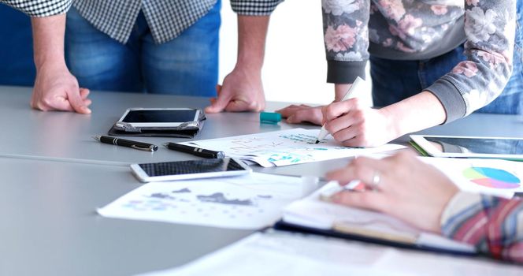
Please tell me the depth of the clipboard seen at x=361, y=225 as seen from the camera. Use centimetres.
It's roughly 109.5 cm from the lens.
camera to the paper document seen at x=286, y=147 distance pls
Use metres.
Estimated at 1.472 m.
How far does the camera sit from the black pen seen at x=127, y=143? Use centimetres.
Roughly 146.7 cm.
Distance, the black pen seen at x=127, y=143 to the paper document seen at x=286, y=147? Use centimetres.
Approximately 21.2 cm.
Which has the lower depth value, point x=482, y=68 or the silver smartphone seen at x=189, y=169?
The silver smartphone seen at x=189, y=169 is the nearer one.
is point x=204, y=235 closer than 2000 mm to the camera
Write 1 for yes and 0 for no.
1
